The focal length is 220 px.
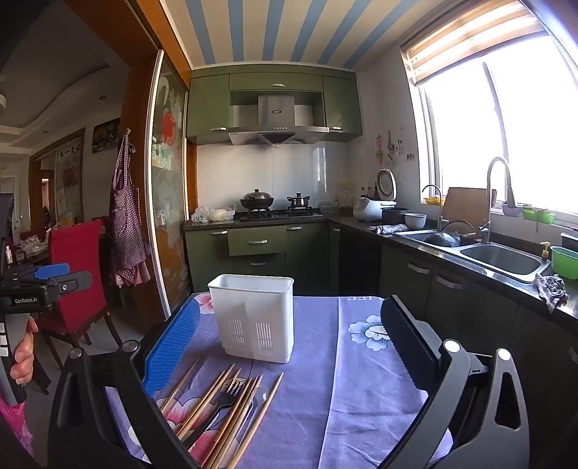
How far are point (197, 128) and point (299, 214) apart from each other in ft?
4.230

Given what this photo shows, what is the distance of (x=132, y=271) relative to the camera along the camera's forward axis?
4.016 feet

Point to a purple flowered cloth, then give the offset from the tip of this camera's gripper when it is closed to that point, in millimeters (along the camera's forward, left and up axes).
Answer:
[335,379], offset (190, -82, -205)

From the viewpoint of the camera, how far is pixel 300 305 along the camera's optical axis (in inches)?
23.72

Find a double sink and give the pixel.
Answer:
(502, 258)

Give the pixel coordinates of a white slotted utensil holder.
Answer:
(255,317)

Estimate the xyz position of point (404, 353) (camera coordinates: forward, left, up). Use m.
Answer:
(0.075, -0.049, -0.048)

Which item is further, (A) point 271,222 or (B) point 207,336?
(A) point 271,222

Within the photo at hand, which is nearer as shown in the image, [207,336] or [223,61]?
[207,336]

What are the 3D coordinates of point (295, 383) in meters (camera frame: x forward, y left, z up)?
(0.317, -0.014, -0.245)

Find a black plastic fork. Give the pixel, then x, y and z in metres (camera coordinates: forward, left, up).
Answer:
(222, 400), at (0.274, 0.103, -0.258)

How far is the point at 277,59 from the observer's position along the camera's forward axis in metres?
1.680

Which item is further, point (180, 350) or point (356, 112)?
point (356, 112)

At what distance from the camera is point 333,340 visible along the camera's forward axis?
17.00 inches

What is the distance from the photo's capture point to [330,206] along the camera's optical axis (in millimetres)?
2418

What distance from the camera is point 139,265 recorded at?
125.9 cm

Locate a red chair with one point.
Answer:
[79,248]

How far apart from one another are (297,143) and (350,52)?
119.1 cm

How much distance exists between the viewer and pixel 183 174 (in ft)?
6.055

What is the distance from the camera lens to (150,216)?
46.07 inches

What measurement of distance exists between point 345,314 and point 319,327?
3.51 inches

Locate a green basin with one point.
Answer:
[565,261]

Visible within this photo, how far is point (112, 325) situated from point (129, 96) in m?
1.616
